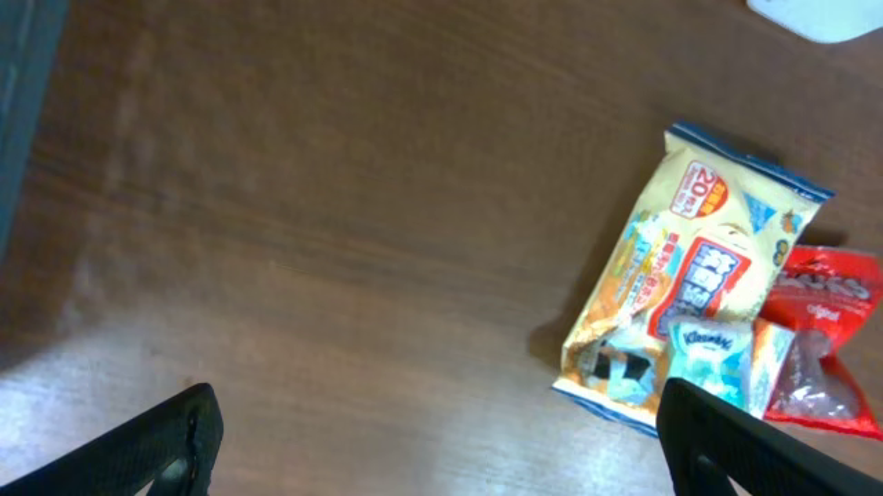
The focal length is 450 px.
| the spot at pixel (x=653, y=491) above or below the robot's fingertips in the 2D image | below |
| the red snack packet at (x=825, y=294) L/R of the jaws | right |
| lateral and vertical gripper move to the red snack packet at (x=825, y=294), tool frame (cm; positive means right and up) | [29.6, -11.0] |
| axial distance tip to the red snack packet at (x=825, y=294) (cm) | 22.2 |
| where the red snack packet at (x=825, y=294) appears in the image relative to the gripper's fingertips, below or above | above |
